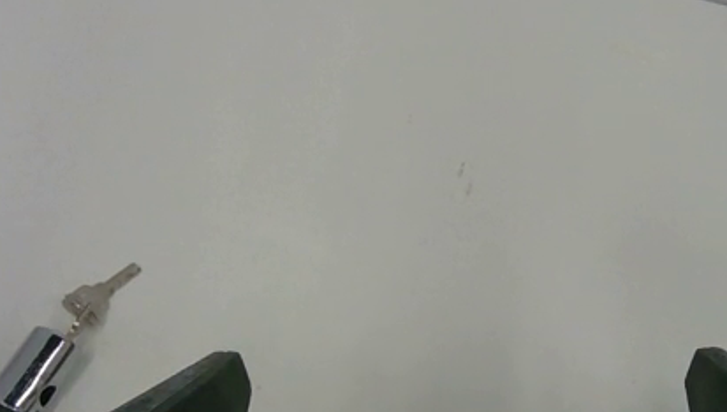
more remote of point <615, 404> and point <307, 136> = Point <307, 136>
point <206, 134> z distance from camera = 48.3 cm
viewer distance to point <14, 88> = 48.7 cm
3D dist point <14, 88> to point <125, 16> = 8.7 cm
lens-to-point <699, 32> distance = 60.7 cm
